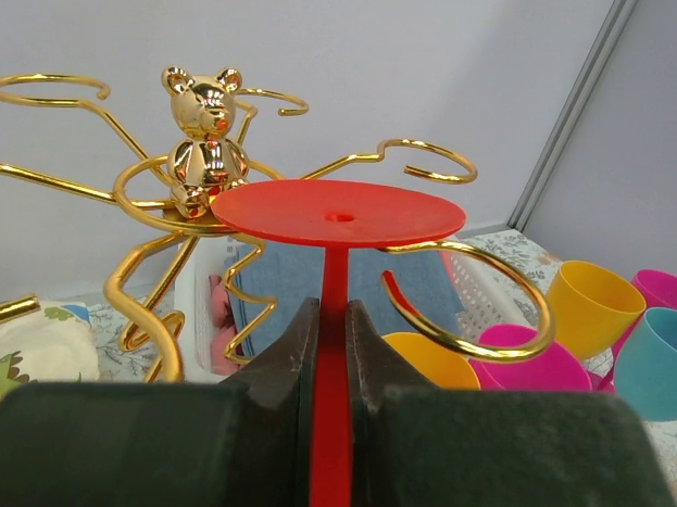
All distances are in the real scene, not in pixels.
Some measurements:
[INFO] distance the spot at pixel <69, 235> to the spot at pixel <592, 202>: 856 mm.
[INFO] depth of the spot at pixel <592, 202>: 799 mm.
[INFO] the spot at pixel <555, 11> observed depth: 644 mm.
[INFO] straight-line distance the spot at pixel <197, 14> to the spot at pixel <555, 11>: 546 mm.
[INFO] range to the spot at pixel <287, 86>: 496 mm.
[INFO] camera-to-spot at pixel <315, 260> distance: 483 mm.
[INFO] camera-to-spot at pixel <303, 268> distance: 475 mm.
